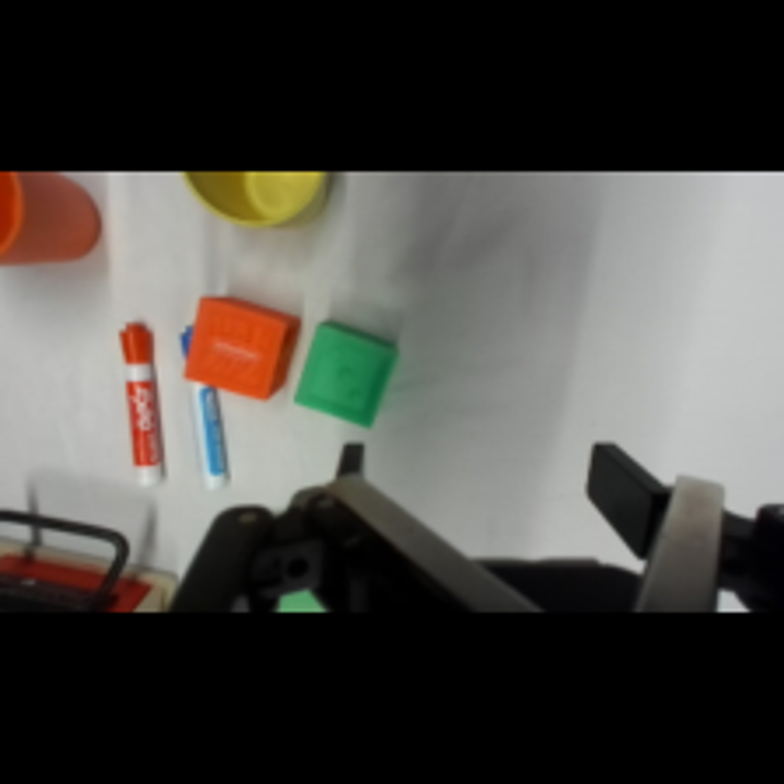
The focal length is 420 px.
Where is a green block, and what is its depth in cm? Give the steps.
Location: (348, 372)
Opposite edges: (333, 415), (361, 332)
Apparent size = sqrt((361 - 333)^2 + (415 - 332)^2) = 88 px
True size ≈ 6.1 cm
Distance = focal length * true size / apparent size = 420 * 6.1 / 88 = 29.1 cm
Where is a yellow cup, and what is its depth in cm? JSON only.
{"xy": [239, 197], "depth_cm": 27.9}
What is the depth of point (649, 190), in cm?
29.9
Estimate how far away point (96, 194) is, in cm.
29.3
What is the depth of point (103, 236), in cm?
29.9
